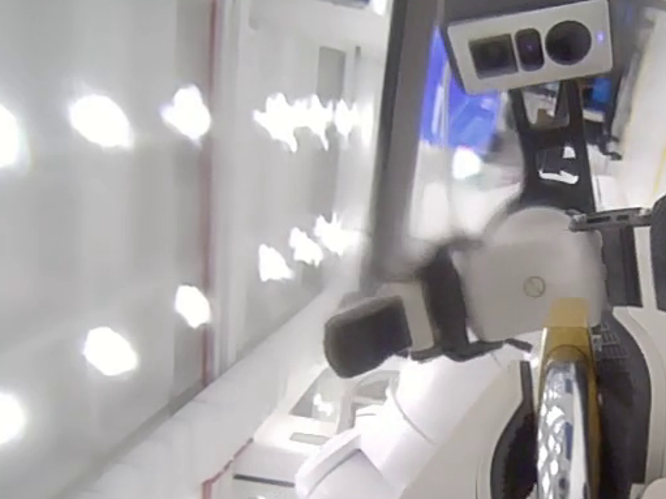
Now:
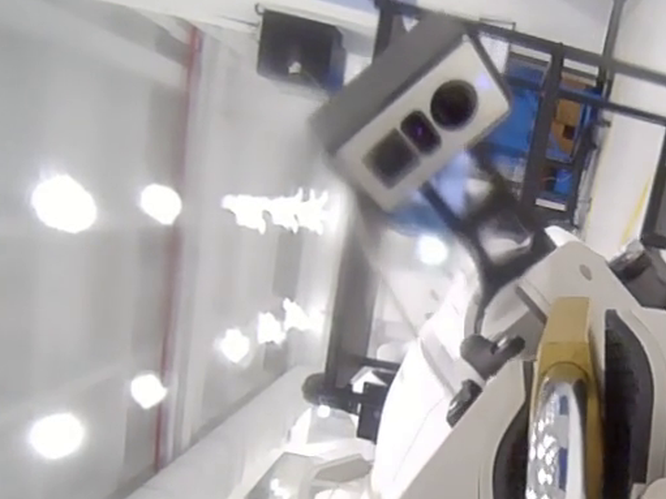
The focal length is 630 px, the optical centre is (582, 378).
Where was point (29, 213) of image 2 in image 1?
[67, 128]
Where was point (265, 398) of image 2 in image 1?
[305, 315]
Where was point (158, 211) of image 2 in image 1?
[185, 125]
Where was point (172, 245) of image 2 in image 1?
[207, 161]
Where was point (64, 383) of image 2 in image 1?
[111, 299]
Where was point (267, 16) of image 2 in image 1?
out of view
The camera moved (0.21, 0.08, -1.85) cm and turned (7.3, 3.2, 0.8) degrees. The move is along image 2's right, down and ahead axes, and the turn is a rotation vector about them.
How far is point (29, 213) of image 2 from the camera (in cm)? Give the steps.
In image 1: (67, 128)
Lens distortion: too large to triangulate
Depth by eye ≈ 386.0 cm
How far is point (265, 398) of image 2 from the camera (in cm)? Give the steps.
In image 1: (305, 315)
Lens distortion: small
Without the rotation = (305, 315) rotated by (-7.3, -3.2, -0.8) degrees = (263, 399)
Shift in x = 263 - 265 = -2 px, too small to triangulate
Depth by eye ≈ 599.8 cm
